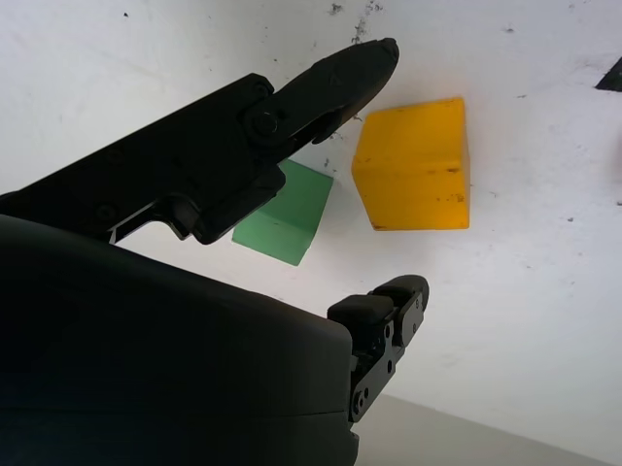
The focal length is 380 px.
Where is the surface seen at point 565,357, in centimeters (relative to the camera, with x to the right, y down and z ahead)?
(22.9, 11.5, 35.2)

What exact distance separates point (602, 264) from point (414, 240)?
121mm

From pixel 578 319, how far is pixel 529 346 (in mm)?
65

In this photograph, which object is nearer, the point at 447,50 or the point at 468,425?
the point at 447,50

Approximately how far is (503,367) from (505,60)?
1.117ft

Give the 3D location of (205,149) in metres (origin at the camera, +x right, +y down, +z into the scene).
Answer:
(-0.024, -0.018, 0.081)

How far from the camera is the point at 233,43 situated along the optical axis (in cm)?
19.3

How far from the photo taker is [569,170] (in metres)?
0.202

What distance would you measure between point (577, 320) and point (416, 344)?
0.158m

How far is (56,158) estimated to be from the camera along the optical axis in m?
0.309

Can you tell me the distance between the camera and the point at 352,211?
0.891ft

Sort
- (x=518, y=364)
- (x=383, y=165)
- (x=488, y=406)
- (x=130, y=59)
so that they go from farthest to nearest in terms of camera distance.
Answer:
1. (x=488, y=406)
2. (x=518, y=364)
3. (x=130, y=59)
4. (x=383, y=165)

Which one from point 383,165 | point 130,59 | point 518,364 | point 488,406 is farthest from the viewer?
point 488,406

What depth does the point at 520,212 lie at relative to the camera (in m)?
0.231

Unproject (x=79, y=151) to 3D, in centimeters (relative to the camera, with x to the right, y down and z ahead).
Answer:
(-18.6, -6.4, 29.3)

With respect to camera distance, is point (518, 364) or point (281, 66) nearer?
point (281, 66)

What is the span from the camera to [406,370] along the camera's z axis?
1.568 ft

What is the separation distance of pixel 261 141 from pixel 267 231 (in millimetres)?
141

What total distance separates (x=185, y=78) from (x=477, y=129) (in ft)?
0.537

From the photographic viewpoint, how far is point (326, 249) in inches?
12.49

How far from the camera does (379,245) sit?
29.4 centimetres

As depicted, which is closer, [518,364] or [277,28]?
[277,28]

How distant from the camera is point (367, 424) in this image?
555 millimetres
